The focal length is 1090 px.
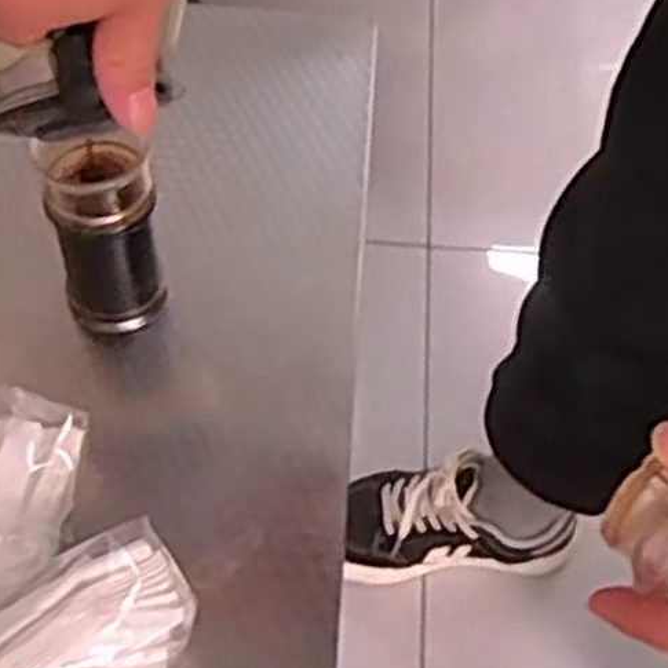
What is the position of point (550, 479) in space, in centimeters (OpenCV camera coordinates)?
(17.6, 11.8, 91.5)

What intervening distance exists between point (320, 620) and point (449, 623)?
1.858 feet

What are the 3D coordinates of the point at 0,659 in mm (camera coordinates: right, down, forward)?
(-132, 128, 433)

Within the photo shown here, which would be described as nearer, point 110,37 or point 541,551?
point 110,37

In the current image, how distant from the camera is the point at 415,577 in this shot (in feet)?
3.542

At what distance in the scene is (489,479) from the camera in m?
1.025

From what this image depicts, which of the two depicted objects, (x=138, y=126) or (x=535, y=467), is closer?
(x=138, y=126)

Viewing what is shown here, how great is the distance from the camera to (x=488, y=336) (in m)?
1.311

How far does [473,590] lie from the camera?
42.39 inches

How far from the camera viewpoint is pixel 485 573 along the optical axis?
3.544ft

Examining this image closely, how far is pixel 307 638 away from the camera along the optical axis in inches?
20.54

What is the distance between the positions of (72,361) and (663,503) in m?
0.433

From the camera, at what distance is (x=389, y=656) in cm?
104.9

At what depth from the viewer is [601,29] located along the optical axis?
1573mm

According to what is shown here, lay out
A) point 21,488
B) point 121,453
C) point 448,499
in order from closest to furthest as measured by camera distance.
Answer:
point 21,488 < point 121,453 < point 448,499

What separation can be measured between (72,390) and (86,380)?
0.037 feet

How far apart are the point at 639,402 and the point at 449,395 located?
540 millimetres

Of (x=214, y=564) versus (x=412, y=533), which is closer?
(x=214, y=564)

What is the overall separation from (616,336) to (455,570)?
0.449 m

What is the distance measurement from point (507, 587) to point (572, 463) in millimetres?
260

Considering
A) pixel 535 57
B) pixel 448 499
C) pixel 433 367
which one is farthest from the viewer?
pixel 535 57

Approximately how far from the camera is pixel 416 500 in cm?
104.0

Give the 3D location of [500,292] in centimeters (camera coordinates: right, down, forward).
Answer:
(20.0, -5.1, 132.7)
